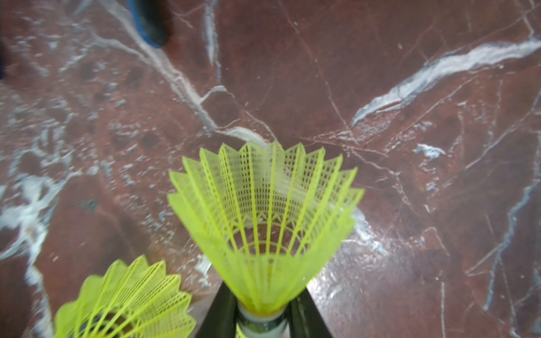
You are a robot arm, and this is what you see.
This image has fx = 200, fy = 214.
**i need the depth for point (x=452, y=275)
Answer in centimetres. Answer in a sentence.**
The depth is 12.0 cm.

**Could you check if point (x=292, y=223) is closer to the camera than 5 cm? Return a boolean.**
false

**How far is it from point (x=132, y=33) over to point (x=238, y=49) in centimetres? Answer in a sentence.**
My estimate is 6.2 cm.

**What's the 3D distance point (x=175, y=311) to point (x=452, y=275) in centimetres? Tell me briefly.**
Around 16.2 cm.

